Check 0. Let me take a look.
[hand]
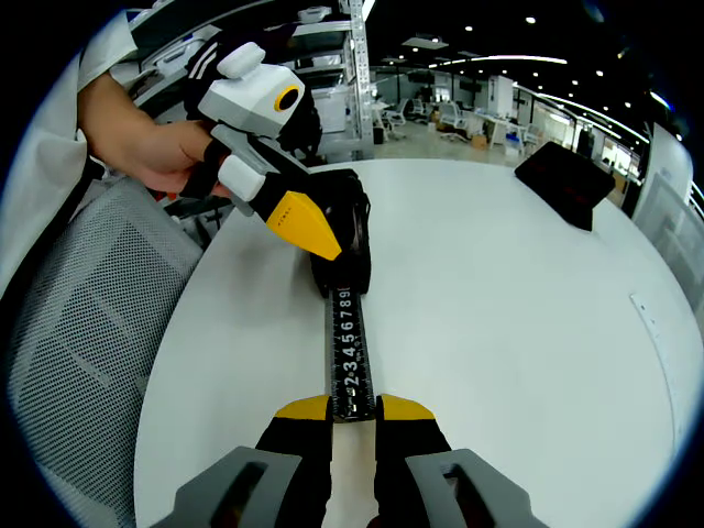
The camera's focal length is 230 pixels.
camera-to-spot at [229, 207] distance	1.240 metres
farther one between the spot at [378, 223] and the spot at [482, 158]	the spot at [482, 158]
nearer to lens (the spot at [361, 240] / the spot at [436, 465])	the spot at [436, 465]
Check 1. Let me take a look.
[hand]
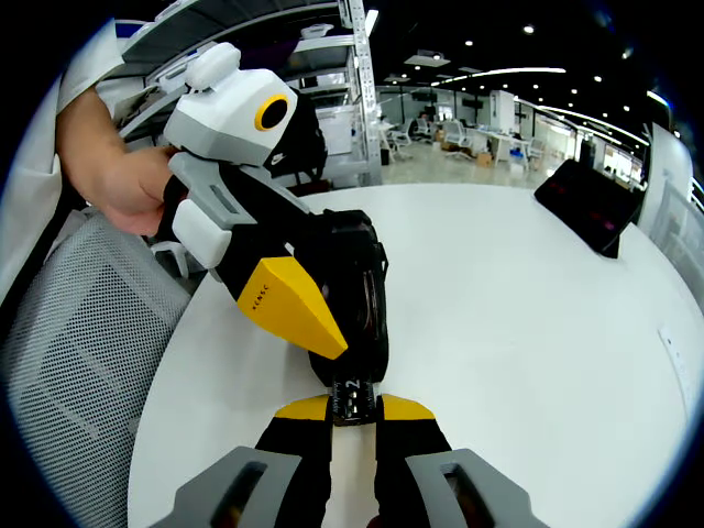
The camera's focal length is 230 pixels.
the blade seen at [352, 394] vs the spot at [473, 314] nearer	the blade seen at [352, 394]
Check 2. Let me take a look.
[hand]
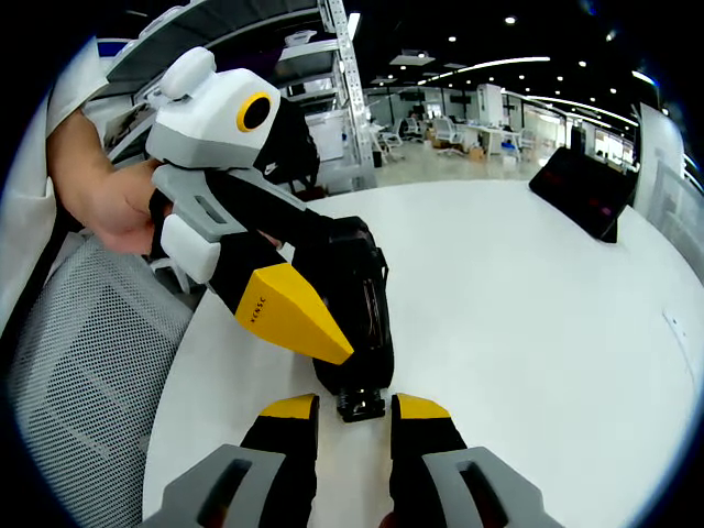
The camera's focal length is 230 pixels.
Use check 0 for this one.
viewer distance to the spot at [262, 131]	0.156 metres
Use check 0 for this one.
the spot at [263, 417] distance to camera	0.125 metres
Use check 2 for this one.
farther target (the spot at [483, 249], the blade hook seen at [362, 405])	the spot at [483, 249]
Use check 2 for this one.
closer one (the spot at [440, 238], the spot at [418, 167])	the spot at [440, 238]
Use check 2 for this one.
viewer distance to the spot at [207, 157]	0.092 metres
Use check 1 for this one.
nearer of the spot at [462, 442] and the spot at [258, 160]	the spot at [462, 442]
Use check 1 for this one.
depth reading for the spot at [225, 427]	0.116 metres
